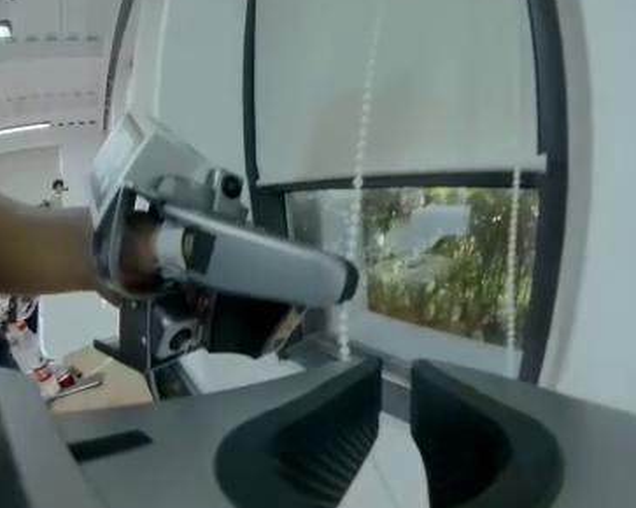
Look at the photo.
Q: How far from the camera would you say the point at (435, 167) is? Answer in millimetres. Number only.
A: 367
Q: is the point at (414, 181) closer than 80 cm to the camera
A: Yes.
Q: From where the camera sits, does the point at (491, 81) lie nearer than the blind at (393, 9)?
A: Yes.
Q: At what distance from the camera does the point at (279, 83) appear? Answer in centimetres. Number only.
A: 60.2
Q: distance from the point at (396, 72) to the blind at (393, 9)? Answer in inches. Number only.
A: 4.8
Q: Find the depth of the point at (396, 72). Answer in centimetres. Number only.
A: 36.4
